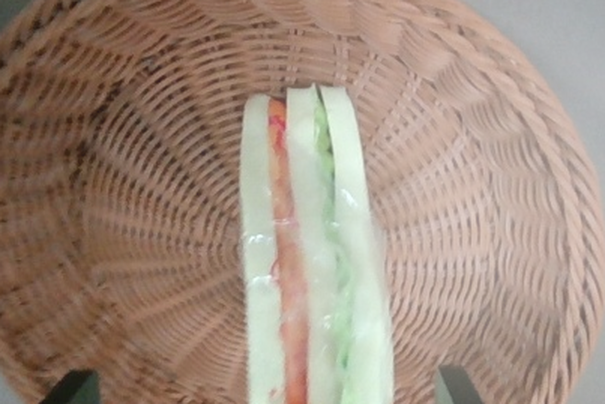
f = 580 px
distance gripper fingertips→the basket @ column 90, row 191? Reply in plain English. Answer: I estimate 18 centimetres.
